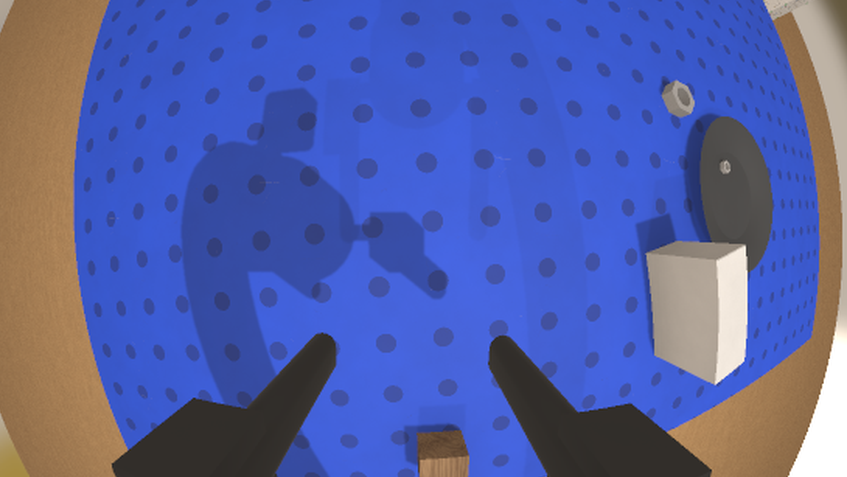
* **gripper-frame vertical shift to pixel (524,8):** Up by 0.27 m.
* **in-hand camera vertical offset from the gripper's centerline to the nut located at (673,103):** Up by 0.20 m.
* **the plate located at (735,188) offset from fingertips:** Right by 0.37 m, then up by 0.12 m, then forward by 0.10 m.
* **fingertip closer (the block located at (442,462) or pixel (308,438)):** The block located at (442,462).
